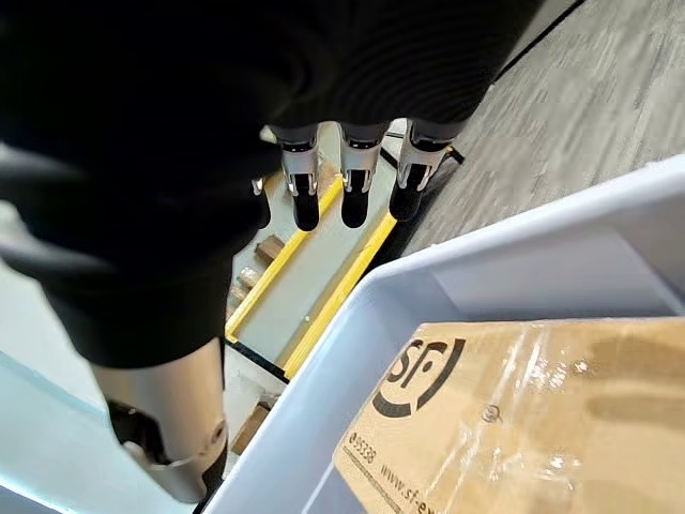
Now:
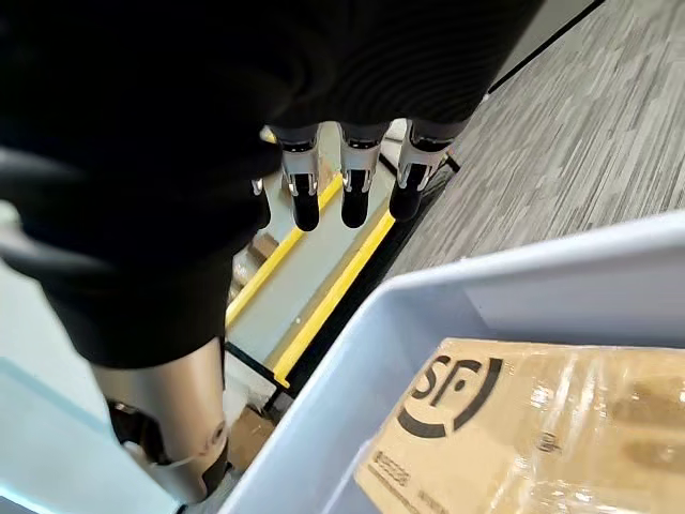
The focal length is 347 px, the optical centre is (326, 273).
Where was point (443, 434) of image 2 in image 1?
[409, 412]
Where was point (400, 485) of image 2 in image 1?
[368, 462]
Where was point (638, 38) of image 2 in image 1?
[640, 16]
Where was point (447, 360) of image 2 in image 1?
[420, 344]
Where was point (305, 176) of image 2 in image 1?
on the gripper
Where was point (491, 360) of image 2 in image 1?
[456, 341]
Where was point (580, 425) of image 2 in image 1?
[521, 395]
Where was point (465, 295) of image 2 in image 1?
[435, 279]
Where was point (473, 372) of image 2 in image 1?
[440, 353]
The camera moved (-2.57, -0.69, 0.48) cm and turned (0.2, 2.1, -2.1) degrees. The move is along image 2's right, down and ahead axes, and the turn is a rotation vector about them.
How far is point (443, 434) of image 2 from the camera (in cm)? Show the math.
Same point in image 1: (409, 412)
Lens distortion: small
Without the rotation = (409, 412) rotated by (-0.2, -2.1, 2.1) degrees = (391, 415)
Shift in x = 391 − 443 = -52 px
Pixels from centre = 391 − 326 = 65 px
Depth = (focal length × move right − pixels from centre × move ahead) ÷ shift = (347 × (-2.57) − 65 × 0.48) ÷ (-52) = (-891.79 − 31.2) ÷ (-52) = -922.99 ÷ (-52) = 17.7 cm
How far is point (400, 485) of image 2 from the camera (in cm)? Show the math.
Same point in image 1: (368, 462)
Lens distortion: small
Without the rotation = (368, 462) rotated by (-0.2, -2.1, 2.1) degrees = (348, 464)
Shift in x = 348 − 400 = -52 px
Pixels from centre = 348 − 326 = 22 px
Depth = (focal length × move right − pixels from centre × move ahead) ÷ shift = (347 × (-2.57) − 22 × 0.48) ÷ (-52) = (-891.79 − 10.56) ÷ (-52) = -902.35 ÷ (-52) = 17.4 cm
